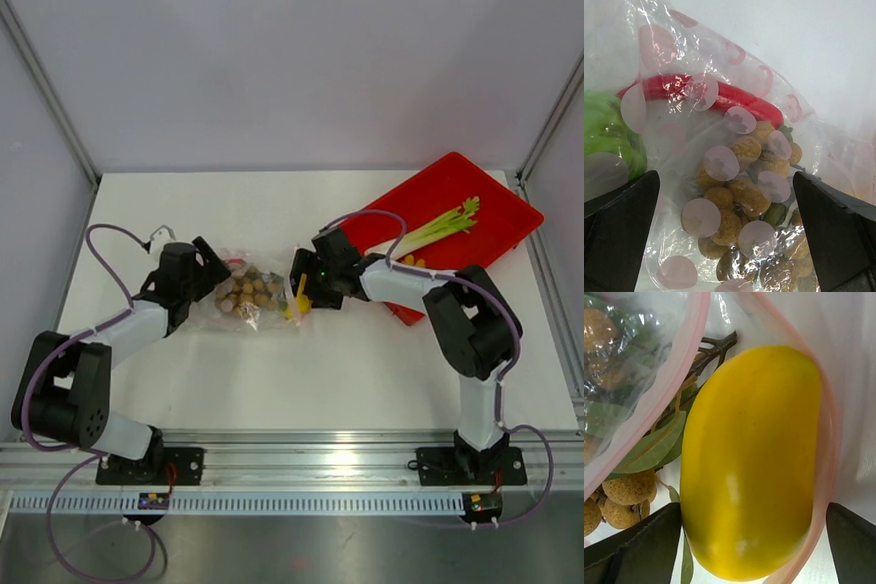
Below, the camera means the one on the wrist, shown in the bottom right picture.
Prompt: How far would my fingertips travel in a straight line to get to the smooth yellow plastic fruit at column 750, row 460?
Response: 4.8 cm

